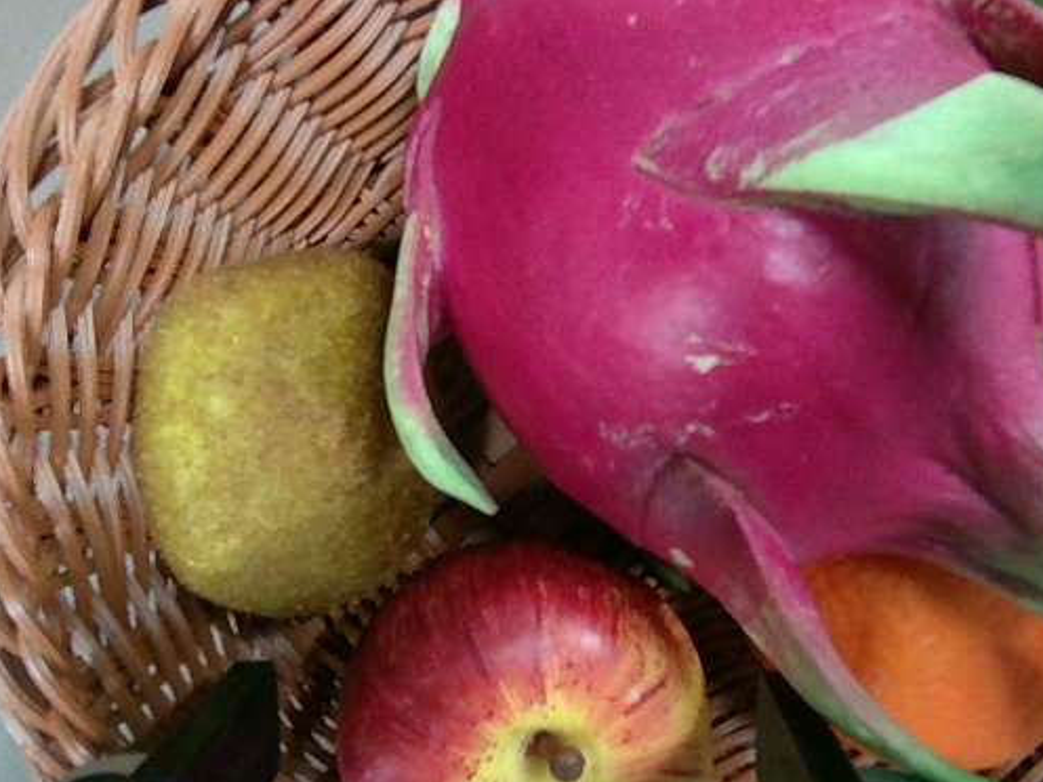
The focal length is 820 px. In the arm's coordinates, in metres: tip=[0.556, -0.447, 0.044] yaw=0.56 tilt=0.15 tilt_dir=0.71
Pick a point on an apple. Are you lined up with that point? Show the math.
Apple: pixel (522, 726)
Where the gripper would land: (519, 716)
Offset right in the picture ≈ -0.001 m
Offset up in the picture ≈ 0.010 m
Picture right, in the arm's axes = (cos(yaw), sin(yaw)) = (cos(0.56), sin(0.56)) = (0.847, 0.531)
Picture up, in the arm's axes = (-sin(yaw), cos(yaw)) = (-0.531, 0.847)
Move = offset right × picture right + offset up × picture up = -0.001 × (0.847, 0.531) + 0.010 × (-0.531, 0.847) = (-0.006, 0.008) m
Target = tip + move = (0.556, -0.447) + (-0.006, 0.008) = (0.550, -0.439) m
Distance to move = √((-0.006)² + 0.008²) = 0.010 m
Lined up (within 0.02 m)? 0.010 < 0.02, so yes
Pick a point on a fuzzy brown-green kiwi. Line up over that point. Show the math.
Fuzzy brown-green kiwi: pixel (276, 431)
Where the gripper would land: (519, 716)
Offset right in the picture ≈ -0.040 m
Offset up in the picture ≈ 0.060 m
Picture right, in the arm's axes = (cos(yaw), sin(yaw)) = (cos(0.56), sin(0.56)) = (0.847, 0.531)
Picture up, in the arm's axes = (-sin(yaw), cos(yaw)) = (-0.531, 0.847)
Move = offset right × picture right + offset up × picture up = -0.040 × (0.847, 0.531) + 0.060 × (-0.531, 0.847) = (-0.066, 0.030) m
Target = tip + move = (0.556, -0.447) + (-0.066, 0.030) = (0.490, -0.417) m
Distance to move = √((-0.066)² + 0.030²) = 0.072 m
Lined up to begin with (within 0.02 m)? 0.072 ≥ 0.02, so no
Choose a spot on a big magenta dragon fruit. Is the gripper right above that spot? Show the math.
Big magenta dragon fruit: pixel (732, 274)
Where the gripper would land: (519, 716)
Offset right in the picture ≈ 0.023 m
Offset up in the picture ≈ 0.082 m
Picture right, in the arm's axes = (cos(yaw), sin(yaw)) = (cos(0.56), sin(0.56)) = (0.847, 0.531)
Picture up, in the arm's axes = (-sin(yaw), cos(yaw)) = (-0.531, 0.847)
Move = offset right × picture right + offset up × picture up = 0.023 × (0.847, 0.531) + 0.082 × (-0.531, 0.847) = (-0.024, 0.082) m
Target = tip + move = (0.556, -0.447) + (-0.024, 0.082) = (0.532, -0.365) m
Distance to move = √((-0.024)² + 0.082²) = 0.085 m
Lined up (within 0.02 m)? 0.085 ≥ 0.02, so no
